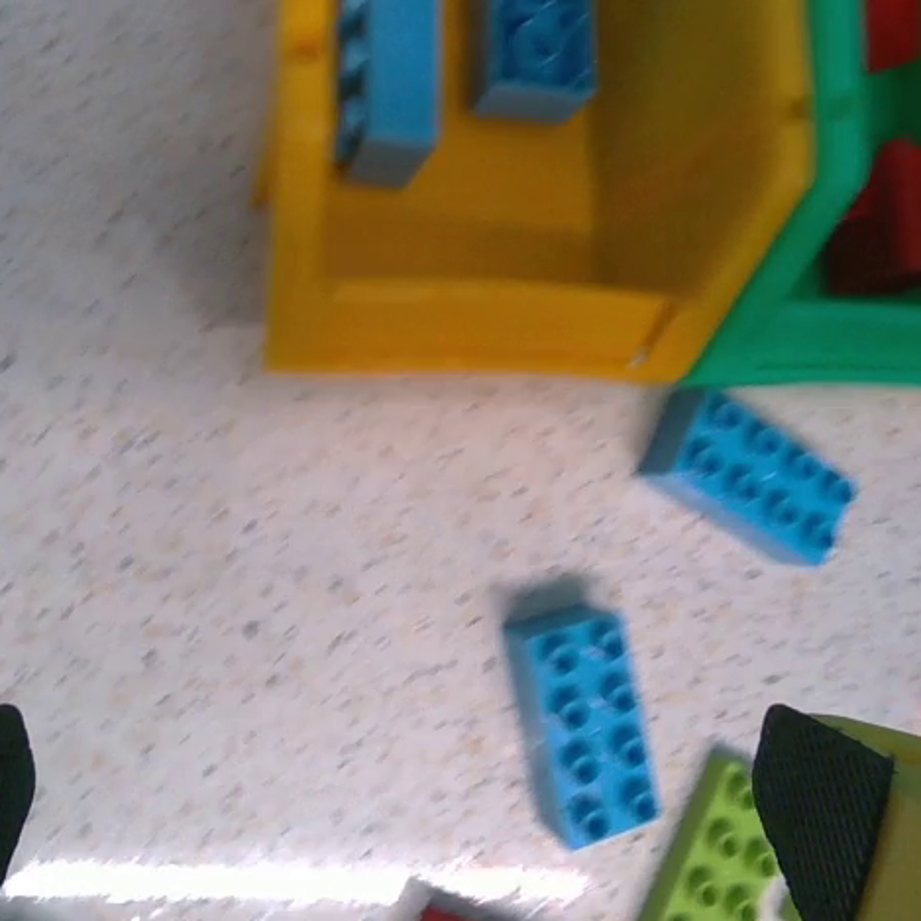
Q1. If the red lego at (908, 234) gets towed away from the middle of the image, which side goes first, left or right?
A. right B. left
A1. A.

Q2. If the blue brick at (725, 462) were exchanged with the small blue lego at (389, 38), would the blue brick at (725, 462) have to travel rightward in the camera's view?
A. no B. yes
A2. A.

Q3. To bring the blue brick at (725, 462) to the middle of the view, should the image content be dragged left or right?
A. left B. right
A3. A.

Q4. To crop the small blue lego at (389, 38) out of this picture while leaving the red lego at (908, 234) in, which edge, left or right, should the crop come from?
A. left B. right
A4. A.

